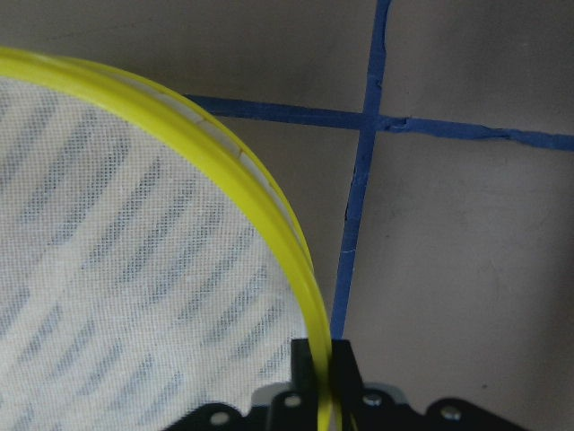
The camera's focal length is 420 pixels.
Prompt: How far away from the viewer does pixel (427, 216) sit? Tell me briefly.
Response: That's 27.5 cm.

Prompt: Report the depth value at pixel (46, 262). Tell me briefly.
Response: Around 16.3 cm.

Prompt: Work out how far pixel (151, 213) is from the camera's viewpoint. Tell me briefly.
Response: 16.0 cm from the camera.

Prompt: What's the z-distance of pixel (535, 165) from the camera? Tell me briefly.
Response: Close to 27.3 cm.

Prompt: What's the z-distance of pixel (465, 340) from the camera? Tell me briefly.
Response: It's about 30.5 cm away.

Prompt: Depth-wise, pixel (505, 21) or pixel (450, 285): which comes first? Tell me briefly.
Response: Pixel (505, 21).

